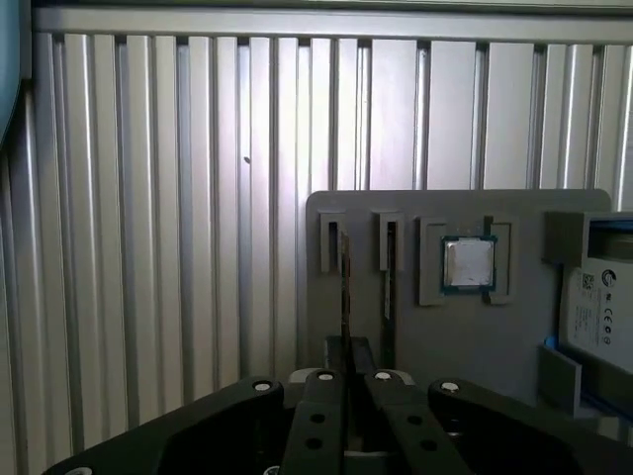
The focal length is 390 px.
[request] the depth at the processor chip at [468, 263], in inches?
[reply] approx. 10in
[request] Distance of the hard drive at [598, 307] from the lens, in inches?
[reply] approx. 9in
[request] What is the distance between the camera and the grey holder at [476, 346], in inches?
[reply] approx. 11in
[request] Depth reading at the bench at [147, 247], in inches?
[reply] approx. 10in
